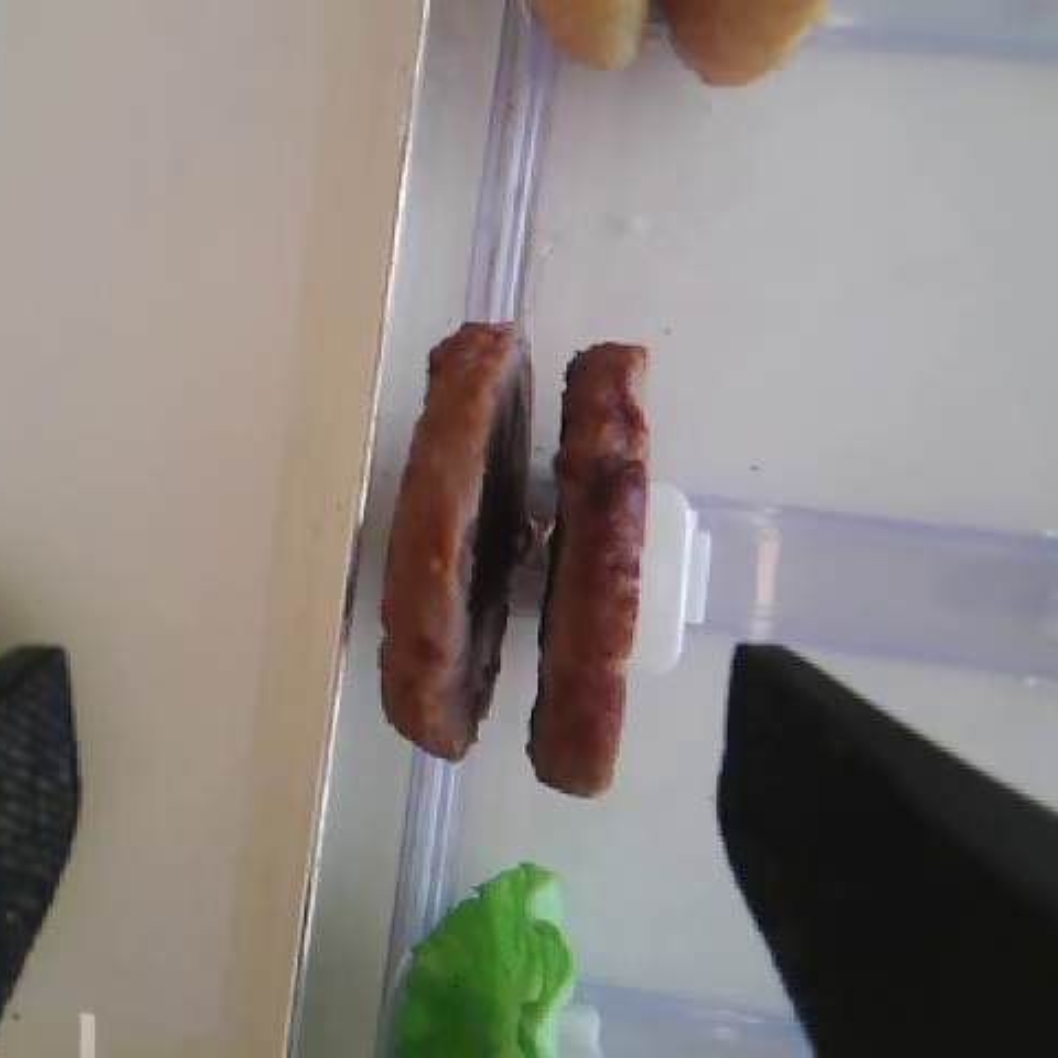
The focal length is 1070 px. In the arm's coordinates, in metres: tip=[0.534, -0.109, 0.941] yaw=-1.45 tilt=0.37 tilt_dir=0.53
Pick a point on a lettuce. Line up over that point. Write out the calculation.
Lettuce: at (490, 986)
Going straight down, the gripper lands at: (450, 628)
Gap right in the picture ≈ 0.003 m
Gap up in the picture ≈ -0.097 m
Picture right, in the arm's axes = (cos(yaw), sin(yaw)) = (cos(-1.45), sin(-1.45)) = (0.121, -0.993)
Picture up, in the arm's axes = (-sin(yaw), cos(yaw)) = (0.993, 0.121)
Move = gap right × picture right + gap up × picture up = 0.003 × (0.121, -0.993) + (-0.097) × (0.993, 0.121) = (-0.096, -0.015) m
Target = tip + move = (0.534, -0.109) + (-0.096, -0.015) = (0.438, -0.124) m
Length of the move = √((-0.096)² + (-0.015)²) = 0.097 m
Lined up already (within 0.02 m)? 0.097 ≥ 0.02, so no
